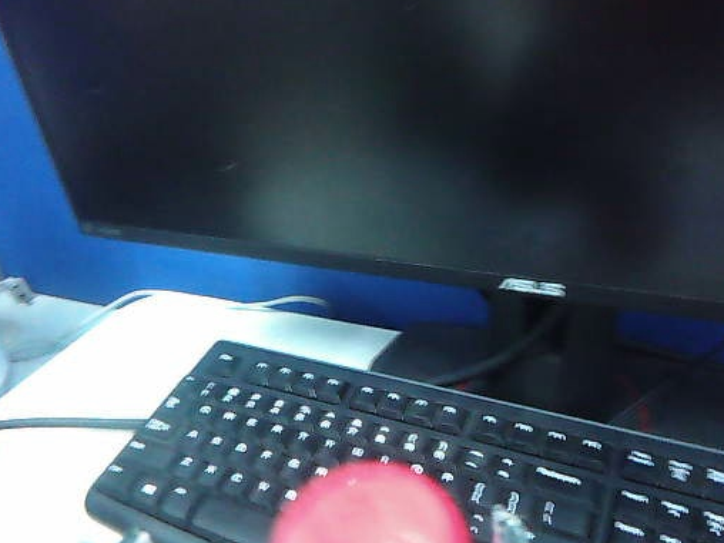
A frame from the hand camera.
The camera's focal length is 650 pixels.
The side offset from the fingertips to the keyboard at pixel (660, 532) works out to 14 cm right.
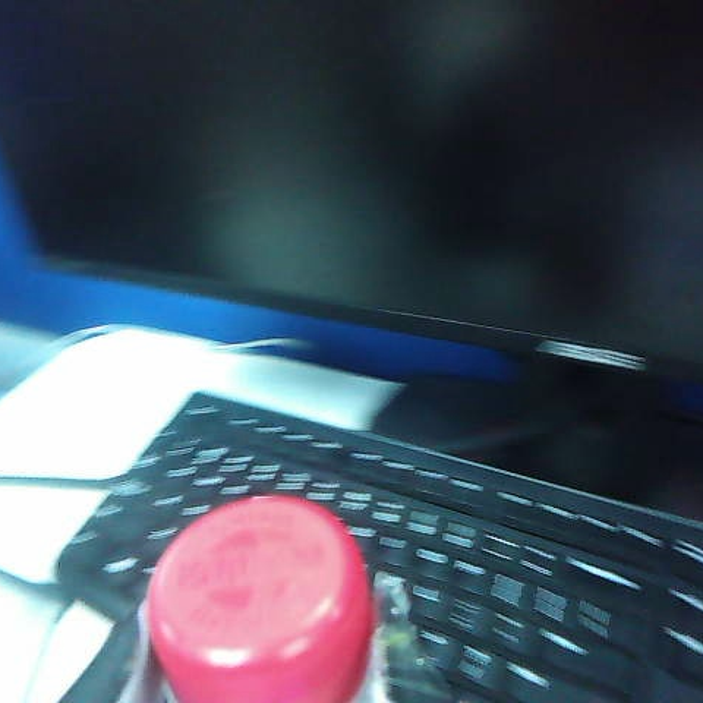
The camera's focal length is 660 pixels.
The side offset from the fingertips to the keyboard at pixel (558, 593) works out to 11 cm right.
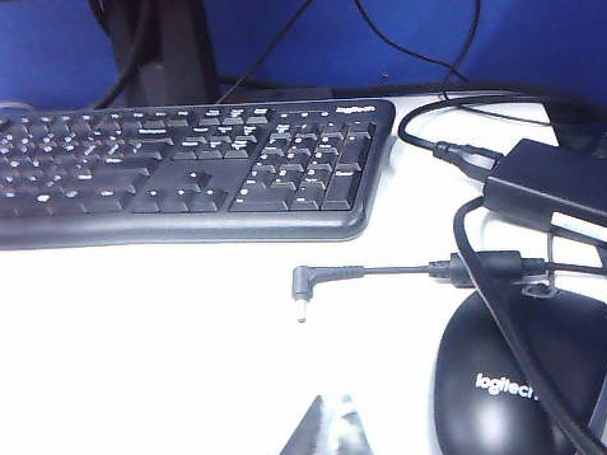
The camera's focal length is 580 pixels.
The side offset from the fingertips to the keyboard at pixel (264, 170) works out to 8 cm left.
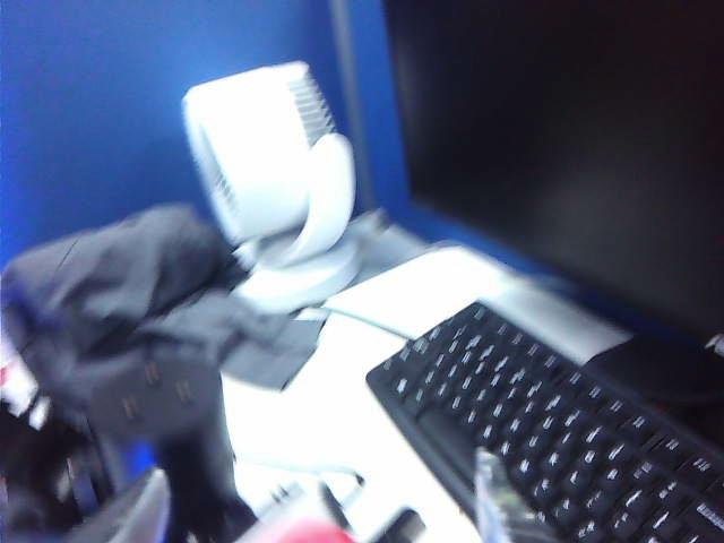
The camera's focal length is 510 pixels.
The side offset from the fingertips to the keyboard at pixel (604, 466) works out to 17 cm right.
